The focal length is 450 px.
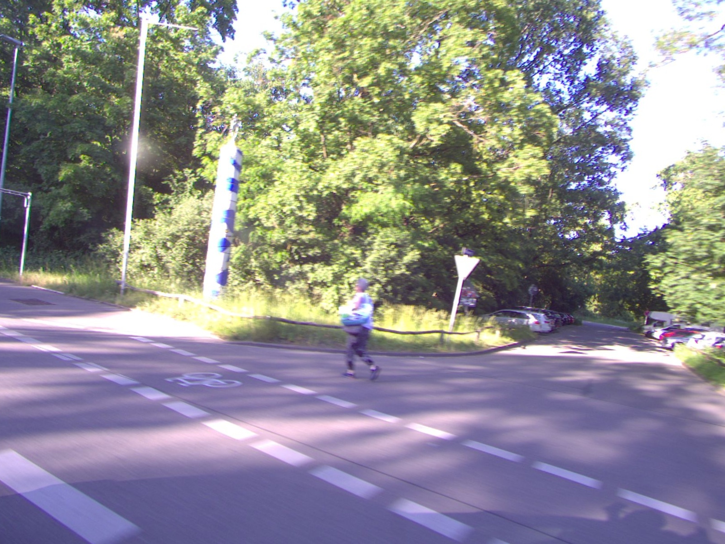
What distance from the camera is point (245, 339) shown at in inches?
385

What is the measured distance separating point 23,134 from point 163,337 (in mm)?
16051

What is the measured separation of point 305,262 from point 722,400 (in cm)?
1173

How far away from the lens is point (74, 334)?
8.16 metres

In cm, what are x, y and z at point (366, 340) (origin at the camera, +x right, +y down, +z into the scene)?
(6, 111, 750)

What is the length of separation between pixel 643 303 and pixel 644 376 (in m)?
51.6

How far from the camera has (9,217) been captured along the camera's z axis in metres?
19.7

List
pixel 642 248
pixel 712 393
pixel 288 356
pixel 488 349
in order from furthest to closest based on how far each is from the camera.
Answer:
pixel 642 248 > pixel 488 349 > pixel 712 393 > pixel 288 356

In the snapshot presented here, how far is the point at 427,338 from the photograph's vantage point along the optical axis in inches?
524

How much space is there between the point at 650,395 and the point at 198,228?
13889mm

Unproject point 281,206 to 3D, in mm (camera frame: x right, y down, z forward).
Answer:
(-2493, -1905, 13564)

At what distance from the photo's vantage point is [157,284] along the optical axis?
15816mm

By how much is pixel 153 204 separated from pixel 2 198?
5.61 m

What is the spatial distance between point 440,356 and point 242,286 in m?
7.28

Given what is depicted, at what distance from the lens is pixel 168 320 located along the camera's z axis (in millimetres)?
10568

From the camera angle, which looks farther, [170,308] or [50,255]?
[50,255]

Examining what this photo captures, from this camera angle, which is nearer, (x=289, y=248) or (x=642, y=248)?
(x=289, y=248)

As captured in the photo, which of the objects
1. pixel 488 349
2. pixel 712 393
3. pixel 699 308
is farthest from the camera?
pixel 699 308

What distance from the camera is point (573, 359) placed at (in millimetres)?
16488

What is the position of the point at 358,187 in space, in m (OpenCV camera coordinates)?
(-0.16, -2.96, 16.50)

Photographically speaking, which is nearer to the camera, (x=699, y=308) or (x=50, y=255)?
(x=699, y=308)

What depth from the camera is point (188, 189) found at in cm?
1766

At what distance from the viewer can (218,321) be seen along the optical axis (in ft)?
34.5
